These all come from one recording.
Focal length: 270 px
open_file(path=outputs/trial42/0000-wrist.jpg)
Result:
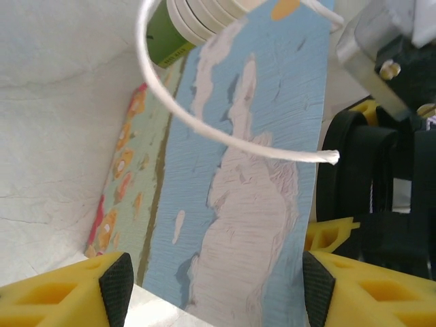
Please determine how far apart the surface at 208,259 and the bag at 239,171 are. 4.4 cm
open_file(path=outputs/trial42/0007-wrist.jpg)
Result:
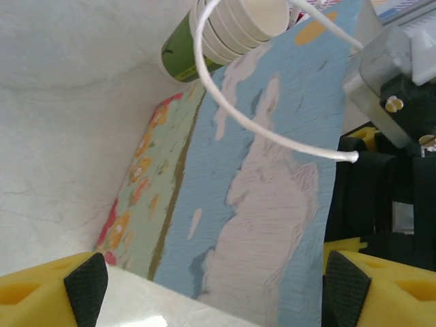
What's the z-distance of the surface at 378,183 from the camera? 12.9 cm
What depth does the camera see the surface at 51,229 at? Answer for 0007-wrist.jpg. 27.0 cm
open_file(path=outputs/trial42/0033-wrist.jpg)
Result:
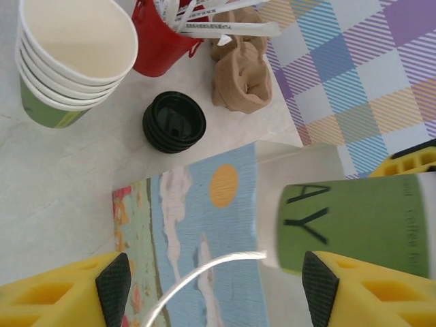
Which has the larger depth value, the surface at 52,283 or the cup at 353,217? the cup at 353,217
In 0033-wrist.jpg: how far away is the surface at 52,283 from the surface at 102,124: 34.8 cm
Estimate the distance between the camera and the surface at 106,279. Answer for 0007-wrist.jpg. 9.4 cm
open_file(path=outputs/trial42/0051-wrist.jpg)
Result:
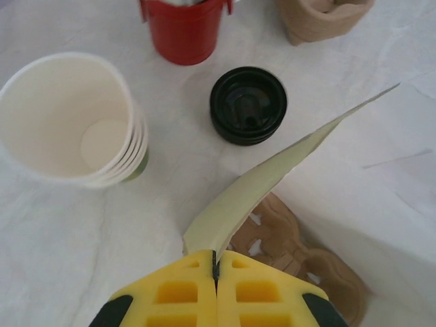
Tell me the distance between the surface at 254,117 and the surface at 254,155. 6.0 cm
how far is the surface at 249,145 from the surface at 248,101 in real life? 6.4 cm
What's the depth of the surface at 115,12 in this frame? 36.7 cm
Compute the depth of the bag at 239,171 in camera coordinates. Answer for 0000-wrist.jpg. 13.0 cm
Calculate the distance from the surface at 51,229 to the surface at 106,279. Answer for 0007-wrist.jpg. 21.9 cm
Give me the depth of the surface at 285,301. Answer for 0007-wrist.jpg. 10.2 cm
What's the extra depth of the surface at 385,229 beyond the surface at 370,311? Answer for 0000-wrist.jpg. 4.2 cm
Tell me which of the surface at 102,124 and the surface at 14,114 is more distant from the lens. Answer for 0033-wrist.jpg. the surface at 102,124
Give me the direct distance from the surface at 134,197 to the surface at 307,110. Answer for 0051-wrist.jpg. 26.5 cm
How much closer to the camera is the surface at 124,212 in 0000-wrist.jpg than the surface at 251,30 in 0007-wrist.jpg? 4.3 cm
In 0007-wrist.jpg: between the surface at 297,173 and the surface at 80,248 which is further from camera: the surface at 80,248
